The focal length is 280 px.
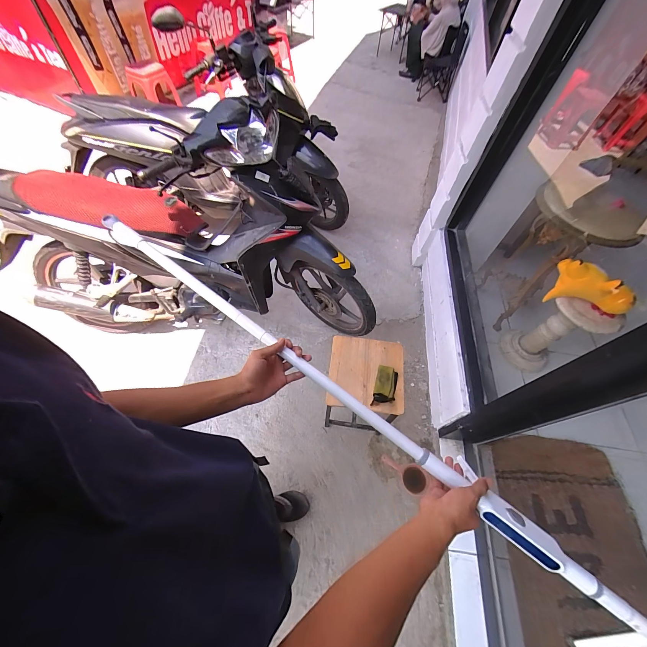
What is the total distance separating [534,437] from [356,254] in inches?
56.56

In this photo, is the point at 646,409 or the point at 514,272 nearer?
the point at 646,409

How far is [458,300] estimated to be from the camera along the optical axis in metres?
1.354

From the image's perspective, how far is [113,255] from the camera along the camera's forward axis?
3.902 ft

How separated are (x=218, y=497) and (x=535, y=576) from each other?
4.676ft

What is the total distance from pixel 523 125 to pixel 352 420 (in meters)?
1.470

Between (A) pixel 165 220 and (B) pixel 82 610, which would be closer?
(B) pixel 82 610

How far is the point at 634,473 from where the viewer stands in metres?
1.272

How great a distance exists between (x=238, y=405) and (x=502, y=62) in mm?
1630

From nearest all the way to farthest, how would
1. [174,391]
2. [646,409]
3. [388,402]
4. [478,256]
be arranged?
[174,391], [388,402], [646,409], [478,256]

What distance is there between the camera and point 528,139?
4.083ft

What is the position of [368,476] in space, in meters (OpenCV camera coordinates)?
(0.203, 0.698, 1.287)

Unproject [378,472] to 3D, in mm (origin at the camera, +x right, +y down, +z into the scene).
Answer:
(254, 683, 1296)

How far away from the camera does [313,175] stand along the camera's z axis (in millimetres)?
1725

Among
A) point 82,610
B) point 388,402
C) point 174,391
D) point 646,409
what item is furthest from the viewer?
point 646,409

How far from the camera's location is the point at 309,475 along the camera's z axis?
1268 millimetres

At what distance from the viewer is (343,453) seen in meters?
1.333

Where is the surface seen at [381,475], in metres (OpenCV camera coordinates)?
(0.264, 0.692, 1.288)

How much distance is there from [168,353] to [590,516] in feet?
7.022

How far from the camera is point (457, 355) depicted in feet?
4.086

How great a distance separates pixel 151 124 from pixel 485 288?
2098mm

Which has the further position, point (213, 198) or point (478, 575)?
point (213, 198)

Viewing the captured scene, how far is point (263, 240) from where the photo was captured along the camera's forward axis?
1.141 meters
